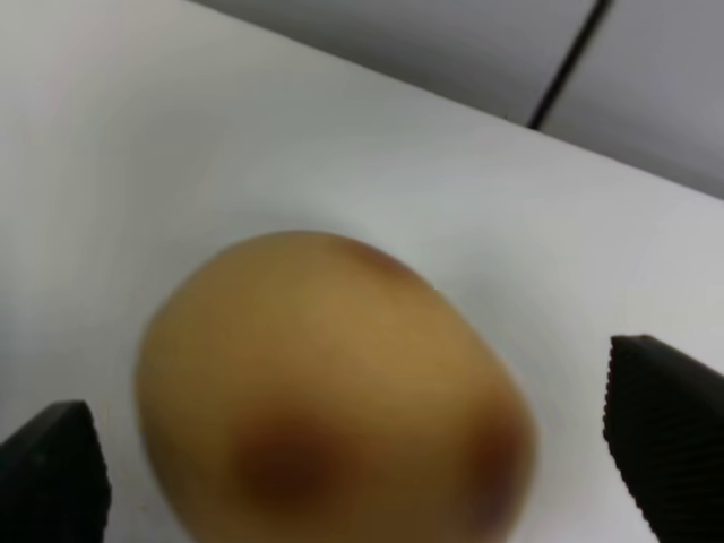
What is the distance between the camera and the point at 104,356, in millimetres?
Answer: 170 millimetres from the camera.
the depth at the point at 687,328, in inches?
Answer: Roughly 7.2 inches.
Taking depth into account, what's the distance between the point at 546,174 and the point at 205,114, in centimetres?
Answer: approx 9.9 centimetres
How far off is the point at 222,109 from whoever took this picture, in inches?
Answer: It's roughly 7.9 inches from the lens.
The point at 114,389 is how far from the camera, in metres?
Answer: 0.168 metres or so.
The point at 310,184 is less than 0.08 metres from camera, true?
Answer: no
